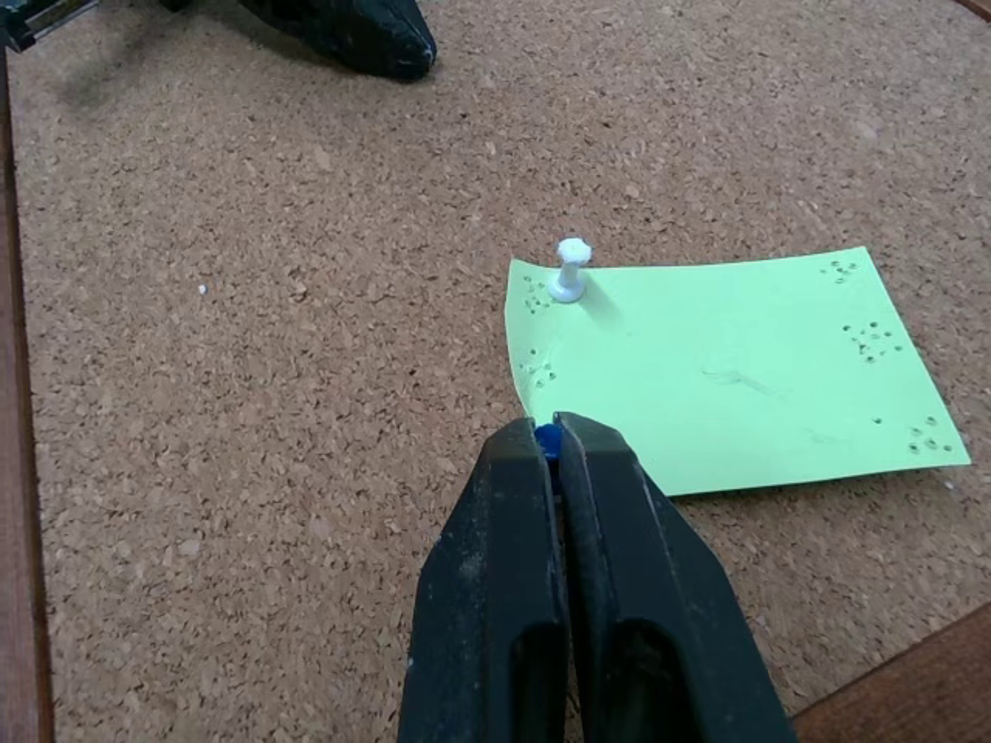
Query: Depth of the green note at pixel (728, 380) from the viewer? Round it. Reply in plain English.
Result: The green note at pixel (728, 380) is at a depth of 5 inches.
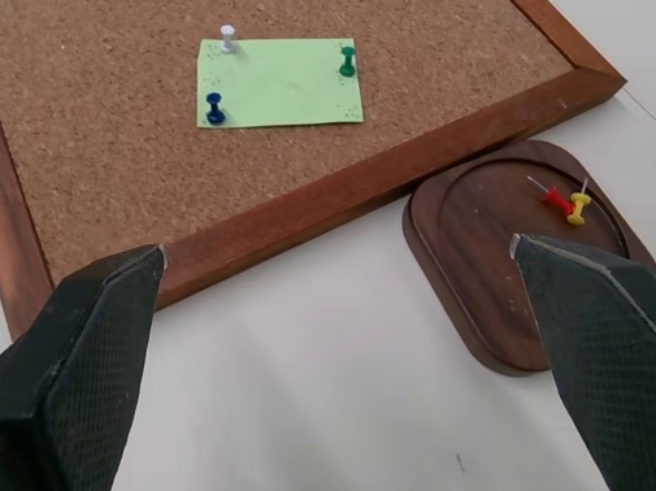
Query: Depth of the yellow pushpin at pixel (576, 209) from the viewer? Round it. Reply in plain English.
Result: The yellow pushpin at pixel (576, 209) is at a depth of 8 inches.
